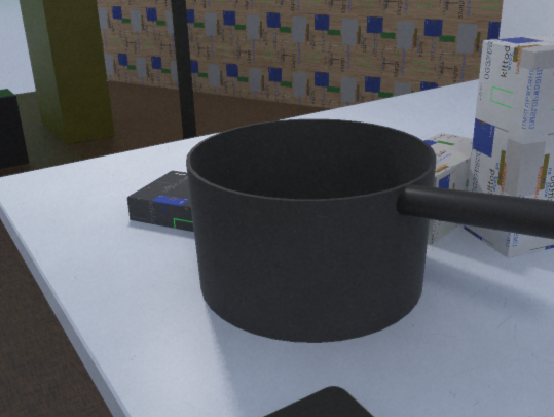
Is it more than 10 inches from the camera to the pot at (337, 242)?
Options: Yes | No
=> Yes
I'd like the distance from the camera to the box at (534, 126).
Options: 33 inches | 54 inches | 20 inches | 12 inches
=> 20 inches
checking depth order, the surface at (322, 334) or the surface at (96, 391) nearer the camera?
Options: the surface at (96, 391) | the surface at (322, 334)
=> the surface at (322, 334)
